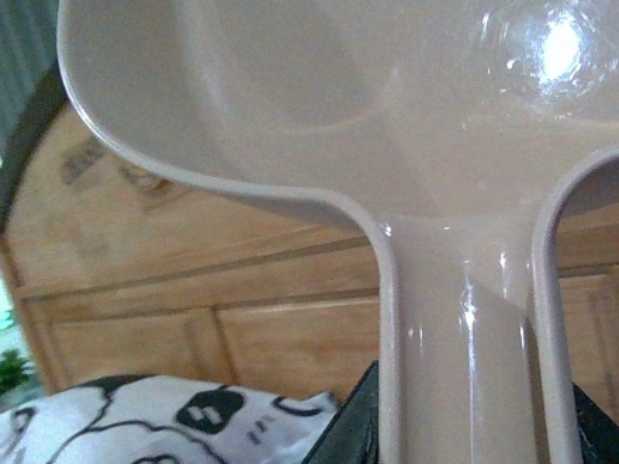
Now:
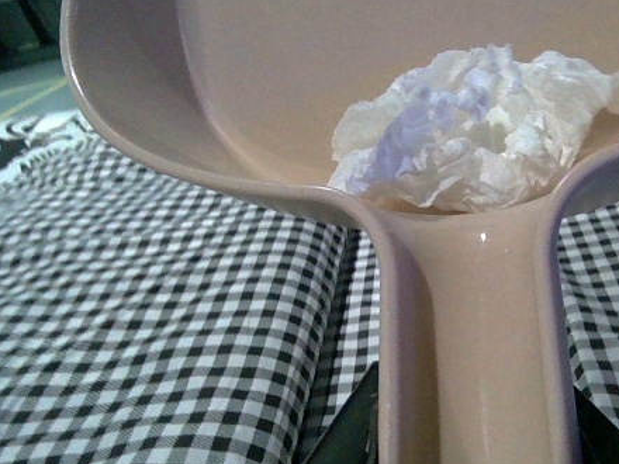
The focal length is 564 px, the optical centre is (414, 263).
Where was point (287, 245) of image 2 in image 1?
hidden
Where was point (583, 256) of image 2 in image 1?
hidden
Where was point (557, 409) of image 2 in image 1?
moved
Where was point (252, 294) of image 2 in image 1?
out of view
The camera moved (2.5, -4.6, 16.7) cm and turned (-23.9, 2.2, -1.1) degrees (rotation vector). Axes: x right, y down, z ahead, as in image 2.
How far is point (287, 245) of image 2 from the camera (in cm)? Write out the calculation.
In image 1: hidden, so can't triangulate
Depth by eye ≈ 51.4 cm
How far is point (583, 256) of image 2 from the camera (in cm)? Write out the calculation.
In image 1: hidden, so can't triangulate
Depth by eye ≈ 51.3 cm
